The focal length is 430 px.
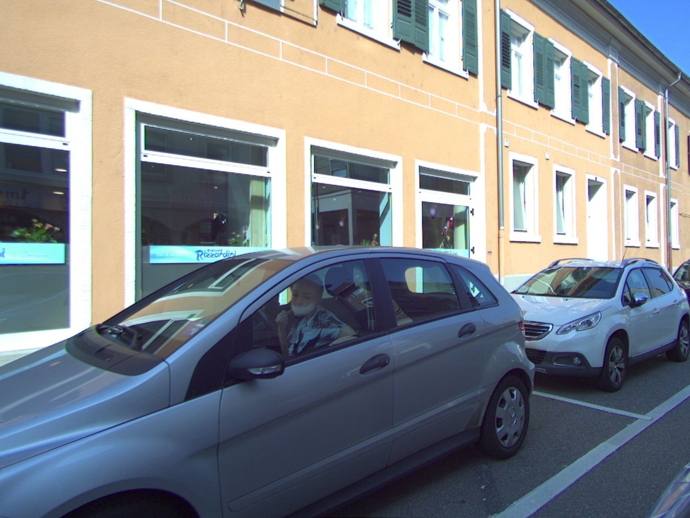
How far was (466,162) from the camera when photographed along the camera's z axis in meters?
8.68

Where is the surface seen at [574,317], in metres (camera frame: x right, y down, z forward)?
(2.65, 0.66, 4.88)

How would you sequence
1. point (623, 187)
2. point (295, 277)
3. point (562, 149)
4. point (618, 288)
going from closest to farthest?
1. point (295, 277)
2. point (618, 288)
3. point (562, 149)
4. point (623, 187)

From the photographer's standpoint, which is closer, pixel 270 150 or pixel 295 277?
pixel 295 277

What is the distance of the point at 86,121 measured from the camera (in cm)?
467

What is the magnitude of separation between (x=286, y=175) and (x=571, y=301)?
409 cm

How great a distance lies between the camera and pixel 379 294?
392 cm

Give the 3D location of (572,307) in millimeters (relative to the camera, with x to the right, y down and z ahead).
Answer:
(2704, 552, 5030)

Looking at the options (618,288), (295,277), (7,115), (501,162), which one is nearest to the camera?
(295,277)

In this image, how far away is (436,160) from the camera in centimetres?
810

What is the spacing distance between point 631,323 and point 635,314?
0.12 metres

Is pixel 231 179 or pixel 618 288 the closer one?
pixel 618 288

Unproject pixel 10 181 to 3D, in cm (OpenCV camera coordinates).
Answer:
(-676, -150, 879)

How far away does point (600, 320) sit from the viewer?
4850mm

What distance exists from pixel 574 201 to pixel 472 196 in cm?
454

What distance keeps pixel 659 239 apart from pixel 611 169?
4790mm

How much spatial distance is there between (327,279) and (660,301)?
17.8 feet

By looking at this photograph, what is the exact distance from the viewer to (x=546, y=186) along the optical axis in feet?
34.9

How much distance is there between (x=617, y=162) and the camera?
44.0 feet

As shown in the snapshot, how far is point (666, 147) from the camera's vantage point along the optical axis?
16313mm

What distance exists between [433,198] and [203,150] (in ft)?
14.0

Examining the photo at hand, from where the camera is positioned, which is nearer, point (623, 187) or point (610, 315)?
point (610, 315)

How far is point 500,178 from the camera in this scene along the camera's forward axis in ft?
30.0
